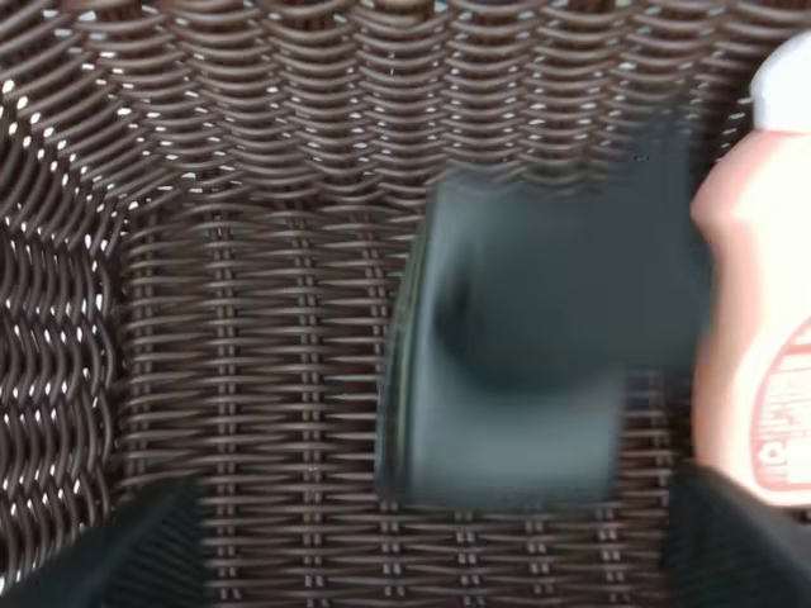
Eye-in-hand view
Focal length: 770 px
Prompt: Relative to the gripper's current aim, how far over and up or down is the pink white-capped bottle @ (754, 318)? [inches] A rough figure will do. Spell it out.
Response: Right three inches / up zero inches

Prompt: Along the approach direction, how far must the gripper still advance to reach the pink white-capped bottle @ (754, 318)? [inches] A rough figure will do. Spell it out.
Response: Two inches

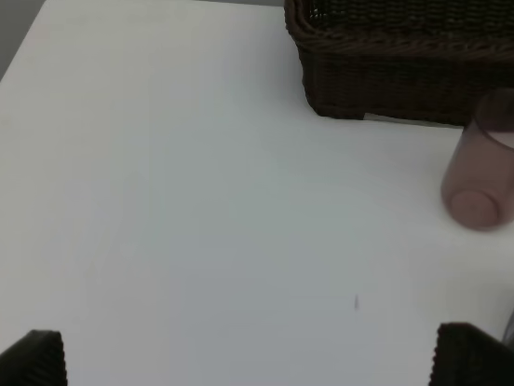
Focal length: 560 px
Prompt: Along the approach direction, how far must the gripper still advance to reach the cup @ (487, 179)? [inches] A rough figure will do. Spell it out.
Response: Eleven inches

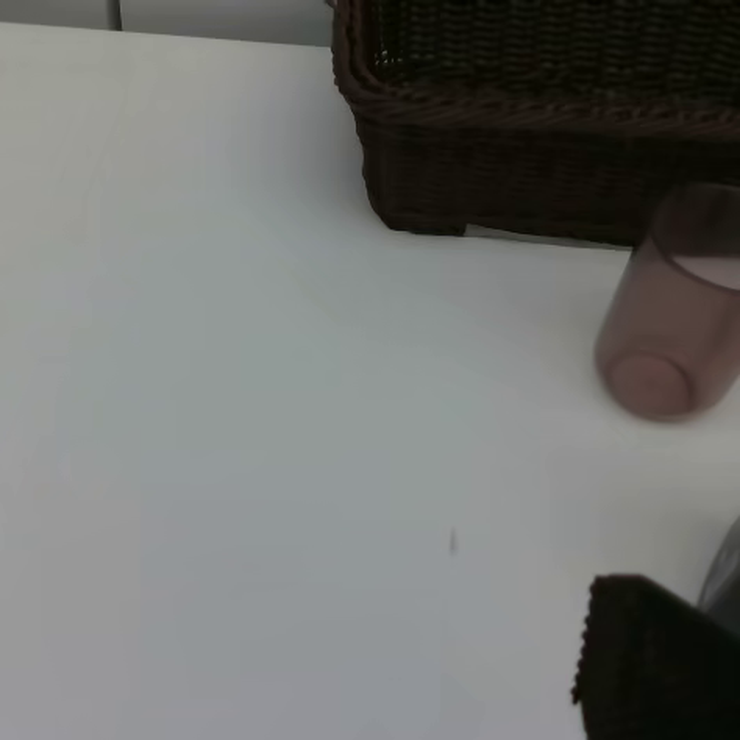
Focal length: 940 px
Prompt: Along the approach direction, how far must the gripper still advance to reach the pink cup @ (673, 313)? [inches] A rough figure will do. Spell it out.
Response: Eleven inches

